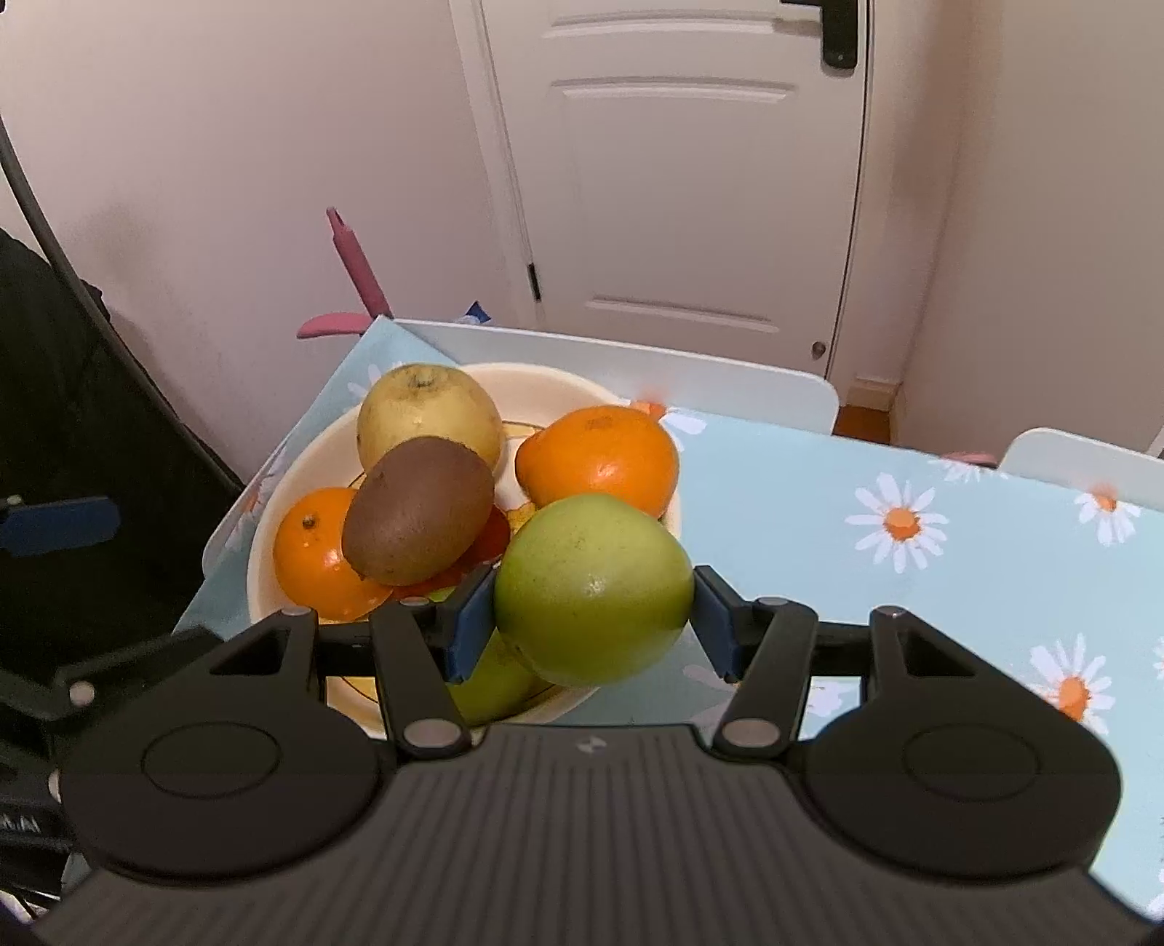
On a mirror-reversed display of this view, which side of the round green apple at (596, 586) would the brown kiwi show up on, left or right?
right
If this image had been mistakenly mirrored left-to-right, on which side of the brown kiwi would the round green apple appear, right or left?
left
